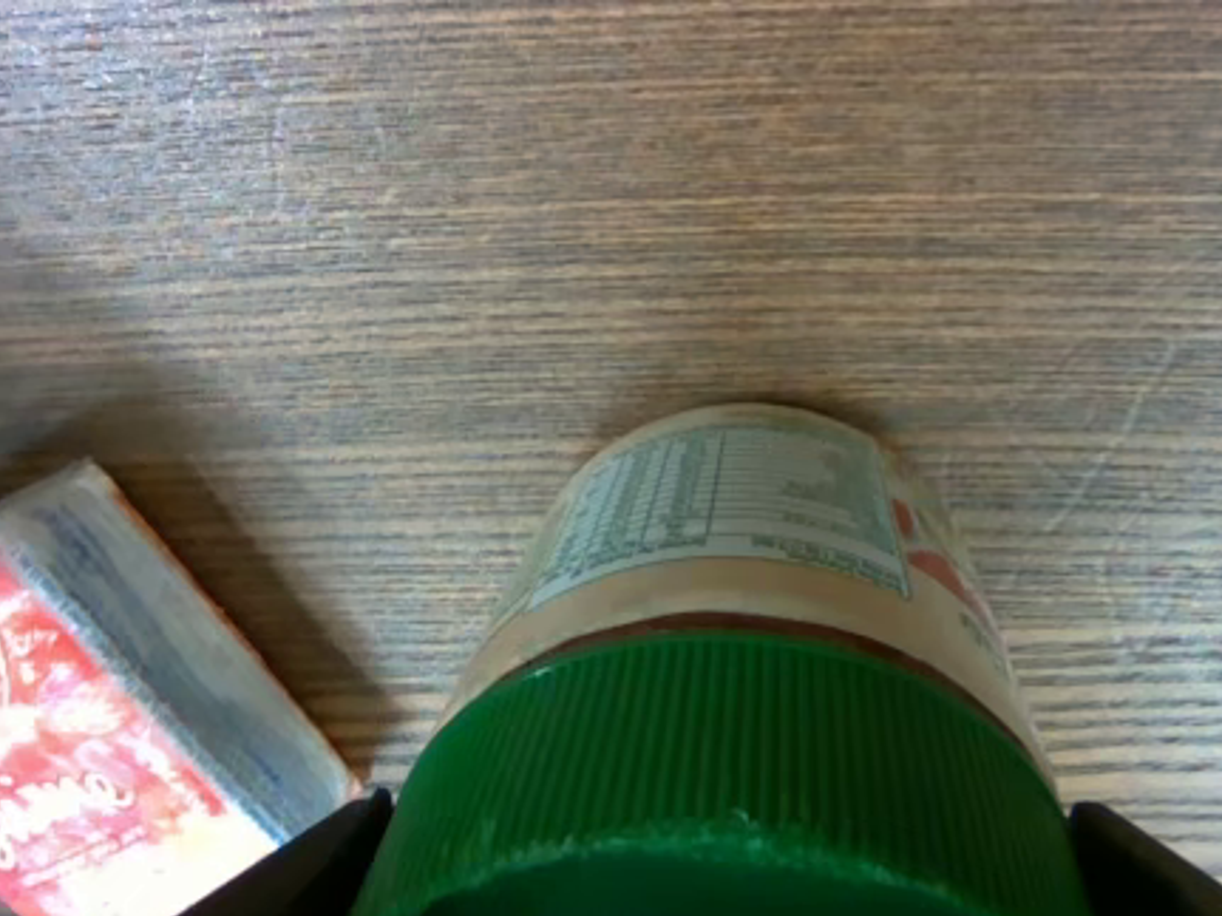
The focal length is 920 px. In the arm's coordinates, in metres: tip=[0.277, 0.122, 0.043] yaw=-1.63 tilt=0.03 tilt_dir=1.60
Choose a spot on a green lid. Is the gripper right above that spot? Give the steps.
Green lid: at (727, 826)
Where the gripper would land: (741, 579)
Gap right in the image ≈ 0.001 m
Gap up in the image ≈ 0.028 m (measured in the arm's xy plane; from this camera angle, the point appears below the landing spot)
Image right, in the arm's axes = (cos(yaw), sin(yaw)) = (cos(-1.63), sin(-1.63)) = (-0.059, -0.998)
Image up, in the arm's axes = (-sin(yaw), cos(yaw)) = (0.998, -0.059)
Move = gap right * image right + gap up * image up = 0.001 * (-0.059, -0.998) + 0.028 * (0.998, -0.059) = (0.028, -0.003) m
Target = tip + move = (0.277, 0.122) + (0.028, -0.003) = (0.305, 0.119) m
Length of the move = sqrt(0.028^2 + (-0.003)^2) = 0.028 m
Lined up (within 0.02 m)? 0.028 >= 0.02, so no
